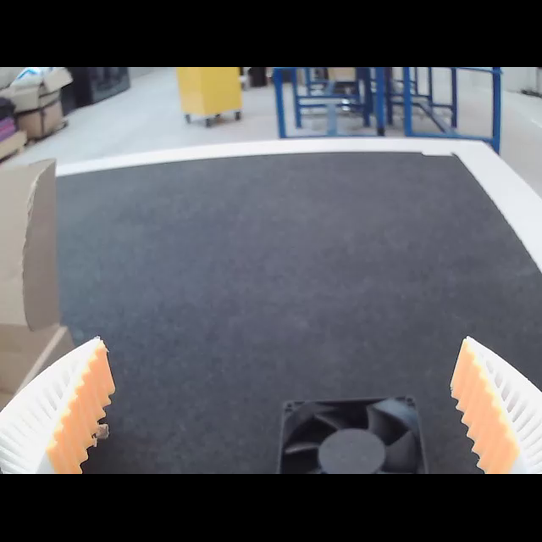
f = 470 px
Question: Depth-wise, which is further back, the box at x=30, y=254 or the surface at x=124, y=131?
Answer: The surface at x=124, y=131 is more distant.

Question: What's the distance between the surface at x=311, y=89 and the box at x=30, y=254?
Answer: Estimated: 5.106 m.

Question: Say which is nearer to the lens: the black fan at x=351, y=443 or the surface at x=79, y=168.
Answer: The black fan at x=351, y=443 is nearer.

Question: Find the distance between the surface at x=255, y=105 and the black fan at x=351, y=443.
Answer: ~5.671 m

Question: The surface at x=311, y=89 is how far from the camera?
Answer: 4.897 m, roughly.

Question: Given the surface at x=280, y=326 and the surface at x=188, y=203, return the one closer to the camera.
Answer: the surface at x=280, y=326

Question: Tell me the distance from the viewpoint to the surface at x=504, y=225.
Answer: The depth is 0.594 m.

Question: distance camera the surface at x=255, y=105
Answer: Roughly 5.459 m.

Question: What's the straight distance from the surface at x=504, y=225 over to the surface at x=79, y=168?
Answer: About 1.000 m, straight-line.

